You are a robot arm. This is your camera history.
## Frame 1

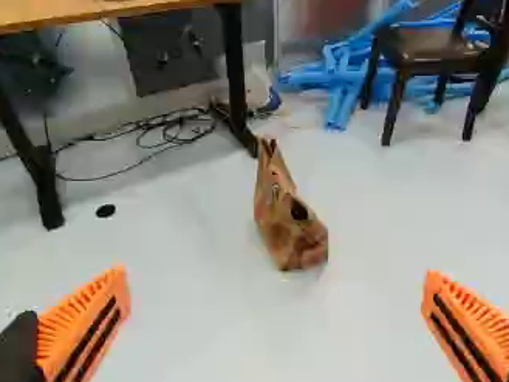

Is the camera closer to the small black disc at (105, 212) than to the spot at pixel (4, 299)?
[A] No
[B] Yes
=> [A]
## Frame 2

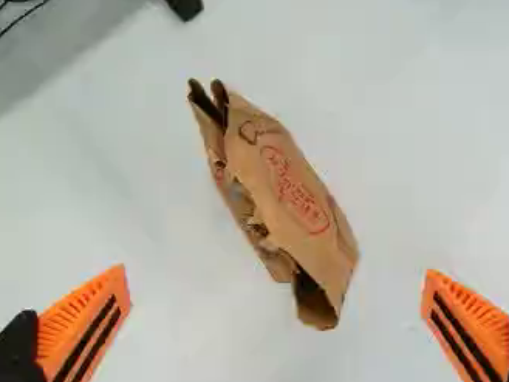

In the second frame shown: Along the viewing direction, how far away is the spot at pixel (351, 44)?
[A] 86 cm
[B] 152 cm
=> [A]
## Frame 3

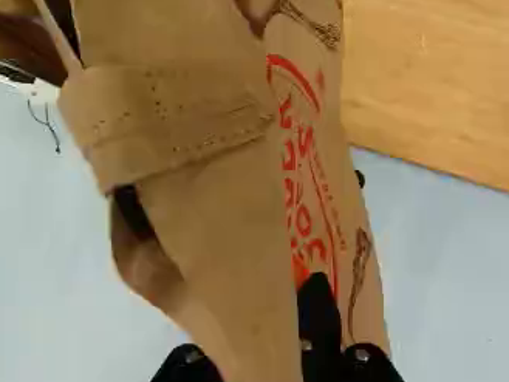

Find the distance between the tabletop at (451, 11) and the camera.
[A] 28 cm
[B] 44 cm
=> [B]
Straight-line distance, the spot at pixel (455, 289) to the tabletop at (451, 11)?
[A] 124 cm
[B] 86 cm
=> [B]
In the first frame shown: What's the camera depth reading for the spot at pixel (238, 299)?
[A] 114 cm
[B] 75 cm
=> [A]
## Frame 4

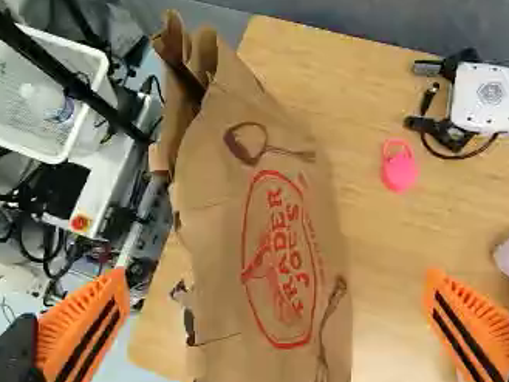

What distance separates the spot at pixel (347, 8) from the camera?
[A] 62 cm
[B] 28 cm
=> [A]
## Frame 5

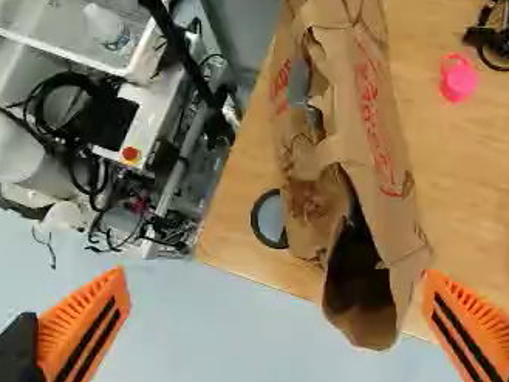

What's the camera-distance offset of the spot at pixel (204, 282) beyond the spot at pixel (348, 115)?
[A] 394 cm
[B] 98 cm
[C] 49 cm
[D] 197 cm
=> [B]
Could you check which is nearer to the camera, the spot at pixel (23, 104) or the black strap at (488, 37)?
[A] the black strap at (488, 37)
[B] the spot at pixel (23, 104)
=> [A]
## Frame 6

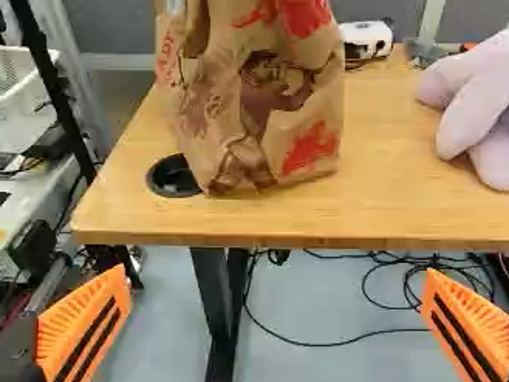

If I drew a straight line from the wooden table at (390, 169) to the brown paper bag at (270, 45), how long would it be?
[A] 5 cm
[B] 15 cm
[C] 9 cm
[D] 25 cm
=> [D]
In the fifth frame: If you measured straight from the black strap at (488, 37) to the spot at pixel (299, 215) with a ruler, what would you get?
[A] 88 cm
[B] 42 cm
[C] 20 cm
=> [B]
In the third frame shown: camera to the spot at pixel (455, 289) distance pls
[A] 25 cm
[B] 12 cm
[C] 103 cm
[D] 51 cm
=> [C]
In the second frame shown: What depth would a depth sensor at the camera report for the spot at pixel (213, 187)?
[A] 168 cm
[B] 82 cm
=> [B]
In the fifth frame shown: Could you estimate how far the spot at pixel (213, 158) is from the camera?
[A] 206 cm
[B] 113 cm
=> [B]
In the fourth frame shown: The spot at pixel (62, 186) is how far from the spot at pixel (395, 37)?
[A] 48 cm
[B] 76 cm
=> [B]
